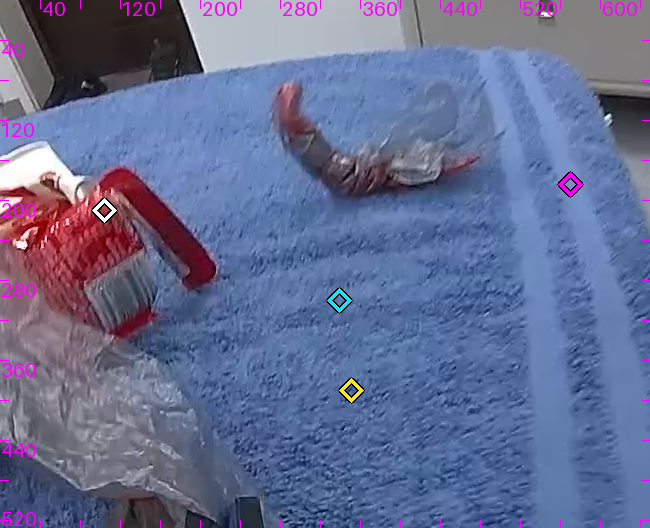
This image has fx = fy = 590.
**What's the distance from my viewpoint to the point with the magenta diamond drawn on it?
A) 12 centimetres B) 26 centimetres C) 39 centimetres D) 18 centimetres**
B)

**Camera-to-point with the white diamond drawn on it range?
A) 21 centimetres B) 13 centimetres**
A)

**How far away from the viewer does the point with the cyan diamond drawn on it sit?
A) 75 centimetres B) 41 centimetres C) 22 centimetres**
C)

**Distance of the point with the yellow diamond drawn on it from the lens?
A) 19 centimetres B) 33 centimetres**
A)

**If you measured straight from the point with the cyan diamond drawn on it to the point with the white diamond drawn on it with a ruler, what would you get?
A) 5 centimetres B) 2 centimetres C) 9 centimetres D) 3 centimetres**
C)

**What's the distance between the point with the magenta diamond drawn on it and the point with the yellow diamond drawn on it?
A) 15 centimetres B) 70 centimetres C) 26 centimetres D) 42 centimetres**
A)

